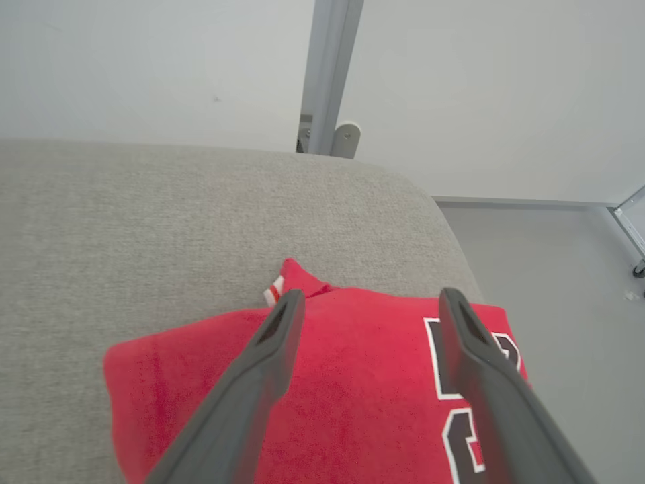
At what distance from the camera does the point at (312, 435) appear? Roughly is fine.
161 millimeters
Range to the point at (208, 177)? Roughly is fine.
319 millimeters
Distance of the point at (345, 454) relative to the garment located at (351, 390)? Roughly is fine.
28 millimeters
